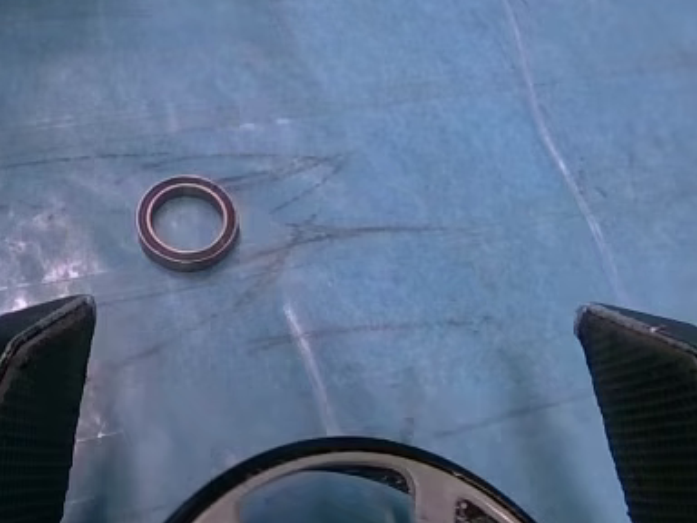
[request] What's the distance to the spot at column 412, row 333 from the camera position? Use inches. No need to be exact.
[reply] It's 6 in away.
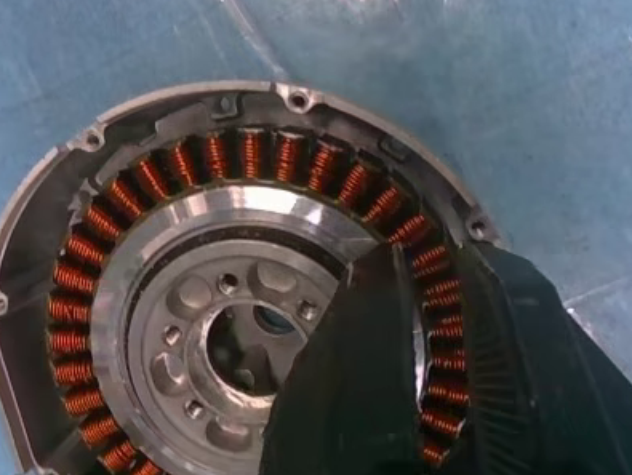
[request] What's the distance to the motor housing at column 242, row 339 from the camera position? Use inches. No need to be exact.
[reply] It's 5 in away.
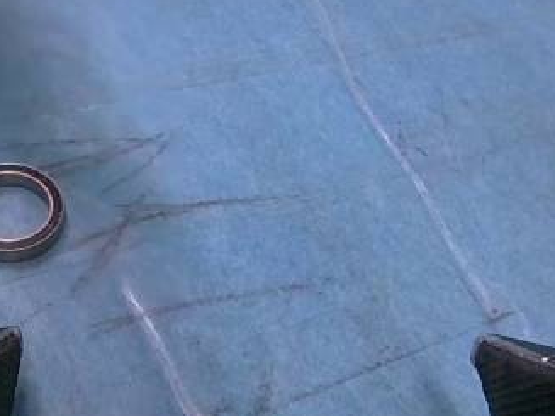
[request] What's the distance to the spot at column 504, row 394 from the camera position? Use inches. No need to be exact.
[reply] It's 4 in away.
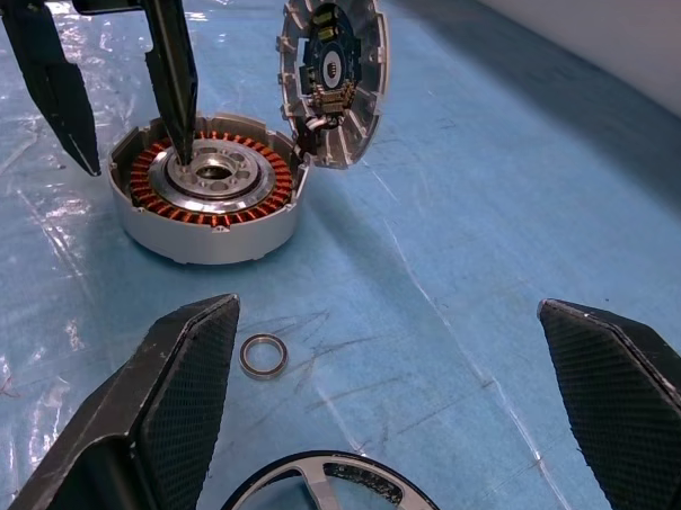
[request] What's the distance to the spoked rotor at column 330, row 495 from the camera position? Use inches. No need to be exact.
[reply] It's 5 in away.
